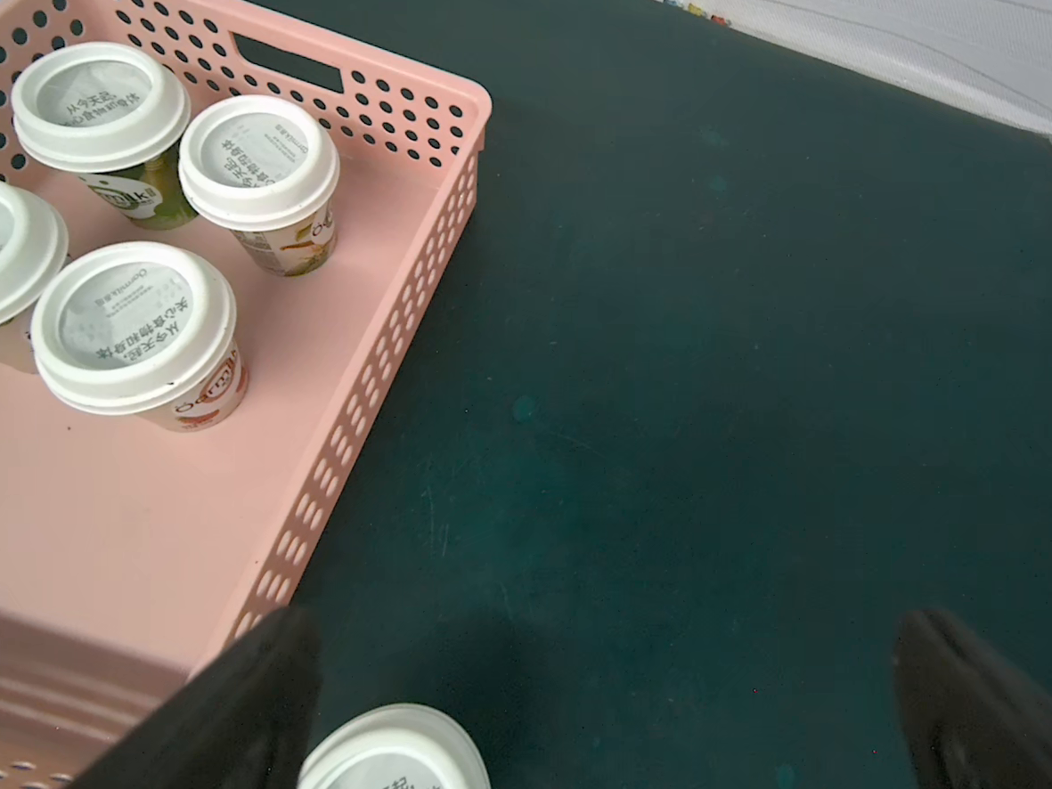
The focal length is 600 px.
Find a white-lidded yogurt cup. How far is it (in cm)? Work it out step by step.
Position in the image: (135, 348)
Edges: (126, 415), (162, 244)
Size in pixels = √((162 - 126)² + (415 - 244)²) = 175 px
Actual size ≈ 7.1 cm
Depth = focal length × actual size / size in pixels = 600 × 7.1 / 175 = 24.3 cm
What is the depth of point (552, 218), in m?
0.423
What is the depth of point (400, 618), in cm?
29.1
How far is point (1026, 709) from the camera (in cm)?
7.2
